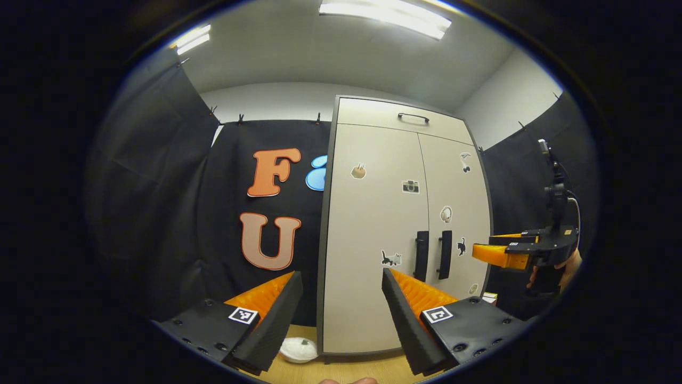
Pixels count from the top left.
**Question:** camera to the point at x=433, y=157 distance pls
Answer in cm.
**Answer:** Approximately 45.1 centimetres.

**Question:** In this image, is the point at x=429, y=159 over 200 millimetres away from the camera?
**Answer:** Yes.

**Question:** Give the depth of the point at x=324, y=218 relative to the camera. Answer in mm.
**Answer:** Maybe 390 millimetres.

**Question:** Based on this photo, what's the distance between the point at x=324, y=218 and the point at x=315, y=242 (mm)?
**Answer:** Roughly 449 millimetres.

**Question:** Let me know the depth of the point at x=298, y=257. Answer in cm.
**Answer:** 75.6 centimetres.

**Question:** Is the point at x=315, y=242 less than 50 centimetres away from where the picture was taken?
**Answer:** No.

